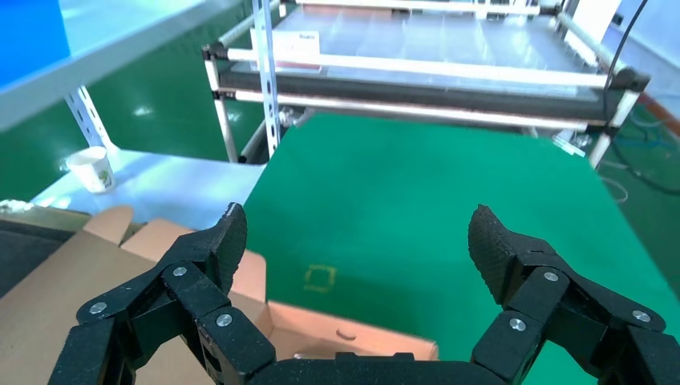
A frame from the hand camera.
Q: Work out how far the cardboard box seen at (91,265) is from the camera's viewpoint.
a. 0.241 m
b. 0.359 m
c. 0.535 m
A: b. 0.359 m
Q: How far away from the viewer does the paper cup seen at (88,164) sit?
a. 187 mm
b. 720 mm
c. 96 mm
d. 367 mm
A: b. 720 mm
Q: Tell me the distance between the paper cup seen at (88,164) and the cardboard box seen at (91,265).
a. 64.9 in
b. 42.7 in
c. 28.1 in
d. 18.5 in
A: d. 18.5 in
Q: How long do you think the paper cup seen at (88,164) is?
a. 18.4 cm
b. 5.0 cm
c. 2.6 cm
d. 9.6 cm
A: d. 9.6 cm
